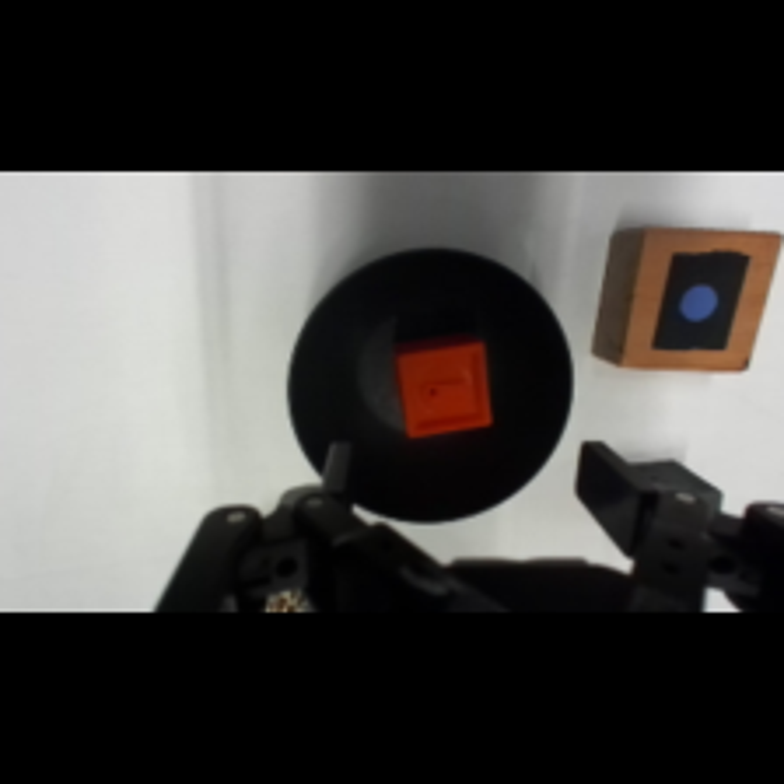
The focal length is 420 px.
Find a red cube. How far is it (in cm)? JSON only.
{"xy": [446, 390], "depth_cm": 27.3}
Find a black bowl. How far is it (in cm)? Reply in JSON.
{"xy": [334, 334], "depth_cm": 28.0}
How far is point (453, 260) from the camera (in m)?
0.247
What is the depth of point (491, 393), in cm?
31.3
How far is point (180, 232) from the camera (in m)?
0.289
